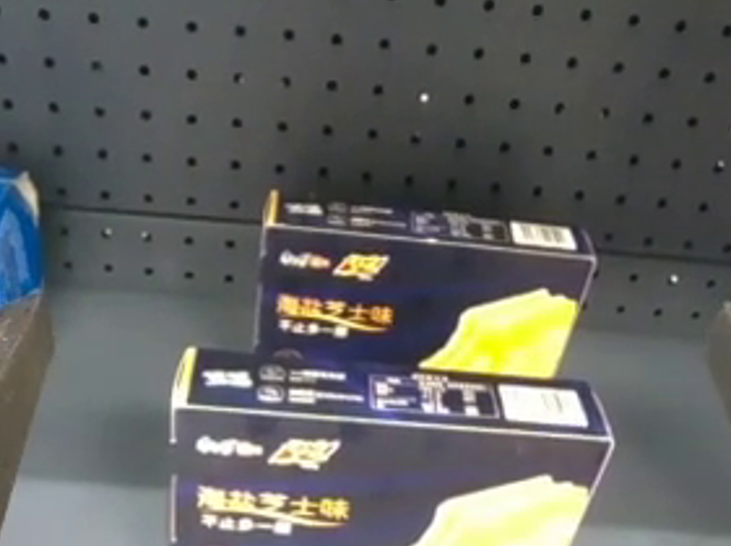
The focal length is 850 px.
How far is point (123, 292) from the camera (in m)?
0.518
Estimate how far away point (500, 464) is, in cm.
31.3
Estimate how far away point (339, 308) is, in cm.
41.9
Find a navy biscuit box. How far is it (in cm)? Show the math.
Position in the image: (383, 484)
Opposite edges: (174, 468), (589, 503)
Span in the image = √((589 − 174)² + (503 − 468)²) = 416 px
Physical span ≈ 15.8 cm
Distance from the camera = focal length × physical span / span in the image = 850 × 15.8 / 416 = 32.3 cm
